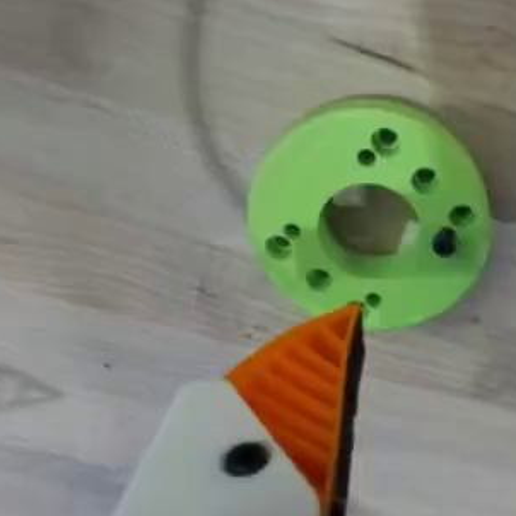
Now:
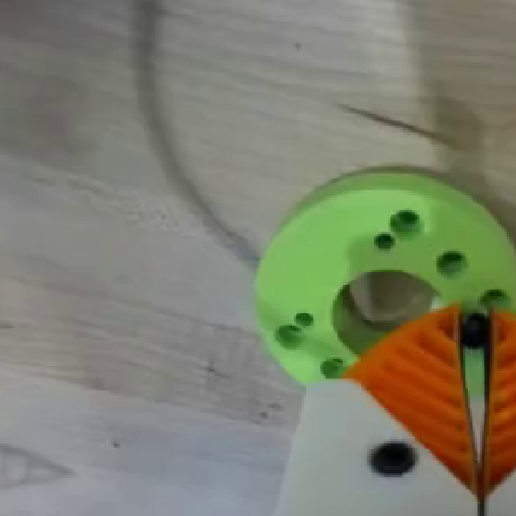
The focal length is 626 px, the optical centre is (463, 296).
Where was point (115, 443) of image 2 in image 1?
[105, 363]
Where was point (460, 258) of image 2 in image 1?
[432, 175]
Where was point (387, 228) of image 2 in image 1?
[368, 144]
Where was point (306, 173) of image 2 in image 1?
[296, 99]
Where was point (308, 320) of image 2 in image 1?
[295, 233]
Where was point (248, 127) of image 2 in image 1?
[247, 55]
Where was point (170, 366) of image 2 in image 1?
[162, 285]
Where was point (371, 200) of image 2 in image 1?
[355, 117]
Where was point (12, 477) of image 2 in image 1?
[3, 399]
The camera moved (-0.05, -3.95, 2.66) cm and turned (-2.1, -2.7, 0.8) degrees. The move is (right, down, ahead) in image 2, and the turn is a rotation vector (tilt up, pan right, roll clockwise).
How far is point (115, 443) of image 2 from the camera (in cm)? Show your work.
In image 1: (105, 363)
Lens distortion: small
Corrected for the turn = (105, 363) rotated by (2.1, 2.7, -0.8) degrees = (145, 343)
Parallax in y = 343 − 443 = -100 px
Pixels from centre = 343 − 296 = 47 px
Depth = (focal length × move down − pixels from centre × move ahead) / parallax = (626 × (-3.95) − 47 × 2.66) / (-100) = (-2472.7 − 125.02) / (-100) = -2597.72 / (-100) = 26.0 cm
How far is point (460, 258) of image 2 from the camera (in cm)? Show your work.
In image 1: (432, 175)
Lens distortion: small
Corrected for the turn = (432, 175) rotated by (2.1, 2.7, -0.8) degrees = (460, 151)
Parallax in y = 151 − 258 = -107 px
Pixels from centre = 151 − 296 = -145 px
Depth = (focal length × move down − pixels from centre × move ahead) / parallax = (626 × (-3.95) − (-145) × 2.66) / (-107) = (-2472.7 − (-385.7)) / (-107) = -2087 / (-107) = 19.5 cm
